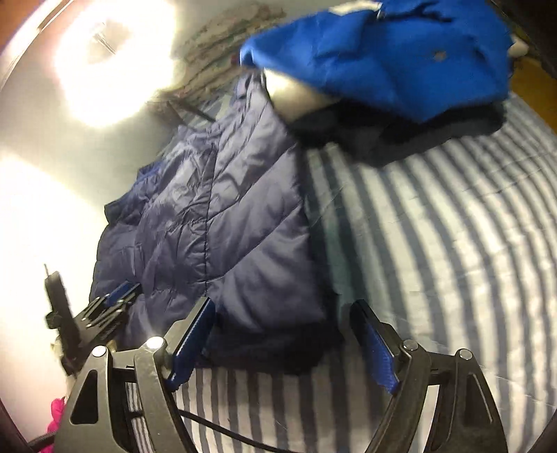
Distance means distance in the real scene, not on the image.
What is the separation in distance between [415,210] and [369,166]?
2.30 inches

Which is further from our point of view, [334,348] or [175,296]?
[175,296]

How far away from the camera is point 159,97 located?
13.33 inches

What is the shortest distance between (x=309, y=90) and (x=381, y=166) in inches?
3.50

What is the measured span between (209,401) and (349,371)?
0.488 feet

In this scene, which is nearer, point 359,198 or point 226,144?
point 359,198

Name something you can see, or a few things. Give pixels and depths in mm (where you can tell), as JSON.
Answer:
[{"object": "ring light", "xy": [112, 66]}, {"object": "bright blue garment", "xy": [383, 52]}, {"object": "blue-and-white striped bedsheet", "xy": [435, 244], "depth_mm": 113}]

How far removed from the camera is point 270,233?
0.136 m

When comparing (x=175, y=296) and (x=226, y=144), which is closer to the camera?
(x=175, y=296)

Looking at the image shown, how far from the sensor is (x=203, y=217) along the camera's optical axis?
0.199 m

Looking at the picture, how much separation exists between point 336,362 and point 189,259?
14.7cm

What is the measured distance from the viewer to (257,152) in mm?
172

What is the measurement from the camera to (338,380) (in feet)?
0.378

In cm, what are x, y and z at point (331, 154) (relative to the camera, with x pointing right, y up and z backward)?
(5.0, 8.3, -19.4)

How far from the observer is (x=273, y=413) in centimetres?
12.7

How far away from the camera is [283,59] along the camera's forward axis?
15.0 cm

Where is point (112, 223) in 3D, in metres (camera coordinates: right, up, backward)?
(-0.435, 0.043, -0.432)

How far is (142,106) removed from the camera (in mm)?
772
